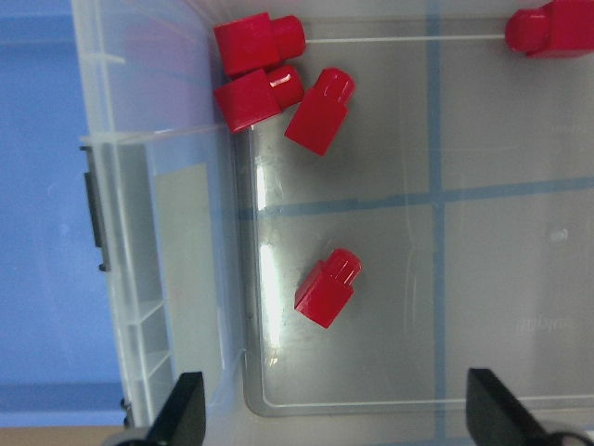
<question>I'd like the distance from the camera to the spot at pixel [376, 289].</question>
<answer>355 millimetres</answer>
<question>Along the viewing direction, how far away is the spot at pixel [291, 81]?</question>
<answer>287 millimetres</answer>
<question>i need the depth for the spot at pixel [479, 347]</question>
<answer>368 millimetres</answer>
<question>Does the spot at pixel [224, 337] appear deeper in the image than the spot at pixel [526, 344]?</question>
<answer>No</answer>
<question>Camera distance of the spot at pixel [370, 258]?</question>
<answer>348 millimetres</answer>
<question>Depth to the spot at pixel [544, 180], please.</question>
<answer>333 millimetres</answer>
